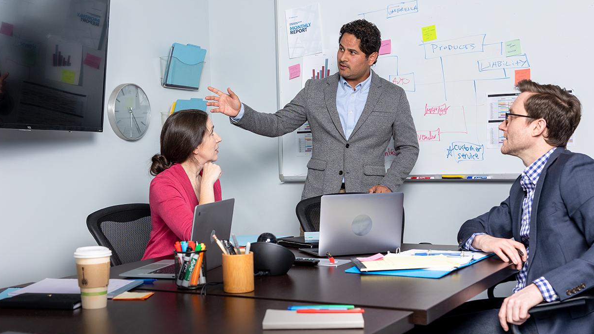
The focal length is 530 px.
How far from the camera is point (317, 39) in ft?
11.7

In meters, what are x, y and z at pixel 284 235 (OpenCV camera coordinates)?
(-0.09, 0.50, 3.83)

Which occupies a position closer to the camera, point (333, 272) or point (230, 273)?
point (230, 273)

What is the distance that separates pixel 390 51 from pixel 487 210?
1137 mm

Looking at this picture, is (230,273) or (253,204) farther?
(253,204)

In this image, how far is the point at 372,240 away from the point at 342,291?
1.82 feet

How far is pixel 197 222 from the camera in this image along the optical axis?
1460 millimetres

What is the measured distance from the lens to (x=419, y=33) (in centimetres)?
321

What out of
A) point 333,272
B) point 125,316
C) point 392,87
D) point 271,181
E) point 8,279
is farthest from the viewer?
point 271,181

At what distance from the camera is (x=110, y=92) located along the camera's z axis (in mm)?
3179

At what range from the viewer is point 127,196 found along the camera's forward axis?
10.8 feet

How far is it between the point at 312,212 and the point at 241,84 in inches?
67.0

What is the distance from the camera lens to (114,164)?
3220 millimetres

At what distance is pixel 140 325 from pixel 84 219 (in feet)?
7.15

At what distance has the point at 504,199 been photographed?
3013 millimetres

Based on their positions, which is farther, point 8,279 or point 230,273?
point 8,279

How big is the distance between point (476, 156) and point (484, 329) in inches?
67.4

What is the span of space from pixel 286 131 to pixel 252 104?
787 mm

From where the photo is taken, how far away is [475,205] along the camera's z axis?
10.3 feet

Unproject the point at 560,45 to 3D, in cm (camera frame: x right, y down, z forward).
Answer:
(141, -65, 283)

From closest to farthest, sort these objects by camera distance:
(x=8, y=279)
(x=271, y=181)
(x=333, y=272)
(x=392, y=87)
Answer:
1. (x=333, y=272)
2. (x=8, y=279)
3. (x=392, y=87)
4. (x=271, y=181)

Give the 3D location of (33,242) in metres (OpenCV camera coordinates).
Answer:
(-1.37, 0.39, 2.74)

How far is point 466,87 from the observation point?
3.09 m
